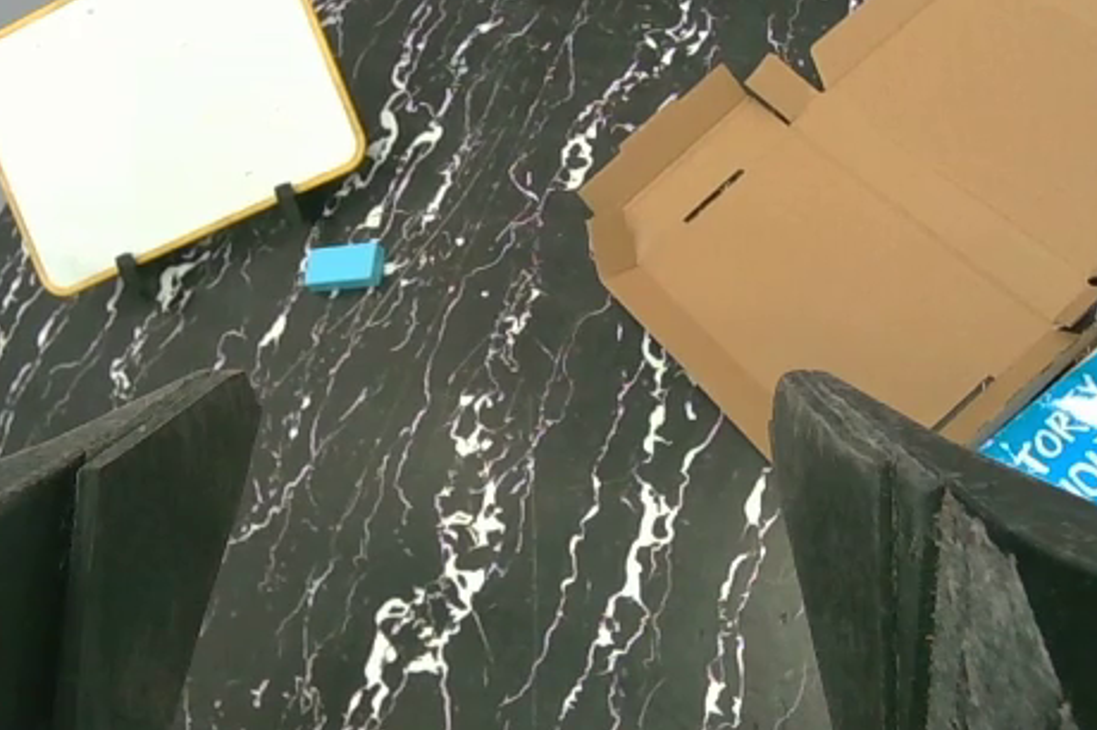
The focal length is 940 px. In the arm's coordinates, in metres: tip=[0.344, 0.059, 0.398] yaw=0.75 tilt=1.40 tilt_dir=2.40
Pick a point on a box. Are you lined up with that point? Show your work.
Box: pixel (914, 230)
Going straight down, the gripper lands at: (829, 655)
Gap right in the picture: about 0.081 m
Gap up in the picture: about 0.223 m
Picture right, in the arm's axes = (cos(yaw), sin(yaw)) = (cos(0.75), sin(0.75)) = (0.732, 0.682)
Picture up, in the arm's axes = (-sin(yaw), cos(yaw)) = (-0.682, 0.732)
Move = gap right * picture right + gap up * picture up = 0.081 * (0.732, 0.682) + 0.223 * (-0.682, 0.732) = (-0.093, 0.218) m
New position = tip + move = (0.344, 0.059) + (-0.093, 0.218) = (0.251, 0.277) m
Length of the move = sqrt((-0.093)^2 + 0.218^2) = 0.237 m
Lined up (within 0.02 m)? 0.237 >= 0.02, so no
